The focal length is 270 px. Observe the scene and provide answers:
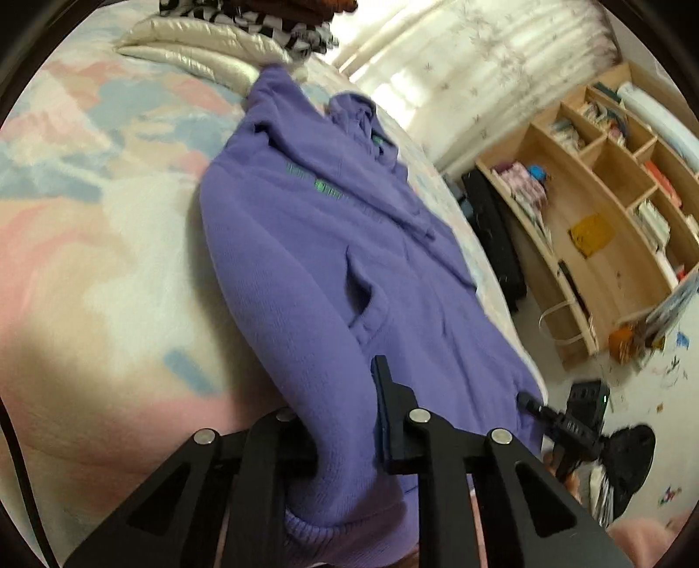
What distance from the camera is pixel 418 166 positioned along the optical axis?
859mm

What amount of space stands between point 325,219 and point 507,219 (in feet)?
4.490

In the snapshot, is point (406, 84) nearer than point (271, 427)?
No

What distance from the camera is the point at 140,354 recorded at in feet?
0.285

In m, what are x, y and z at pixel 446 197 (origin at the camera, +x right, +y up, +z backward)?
(0.369, 0.371, -0.921)

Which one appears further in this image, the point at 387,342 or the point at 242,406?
the point at 387,342

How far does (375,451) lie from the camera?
0.072 meters

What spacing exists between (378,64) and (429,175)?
2.555ft

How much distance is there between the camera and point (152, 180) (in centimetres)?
13.2

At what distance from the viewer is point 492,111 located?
1.089 meters

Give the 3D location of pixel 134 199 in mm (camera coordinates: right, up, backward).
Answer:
(-126, 57, -114)

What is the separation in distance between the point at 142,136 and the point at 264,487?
23.9cm

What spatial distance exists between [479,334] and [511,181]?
1328 mm

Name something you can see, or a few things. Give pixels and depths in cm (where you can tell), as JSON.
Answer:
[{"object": "pastel bed cover", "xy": [87, 218]}, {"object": "purple hoodie", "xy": [315, 245], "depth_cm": 20.2}, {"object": "cream quilt", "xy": [197, 48]}, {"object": "wooden bookshelf", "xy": [611, 209]}]

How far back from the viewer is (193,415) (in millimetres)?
92

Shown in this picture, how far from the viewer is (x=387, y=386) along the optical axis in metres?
0.092

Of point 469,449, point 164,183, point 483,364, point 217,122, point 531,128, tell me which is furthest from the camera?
point 531,128

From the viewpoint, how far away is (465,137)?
123.5cm
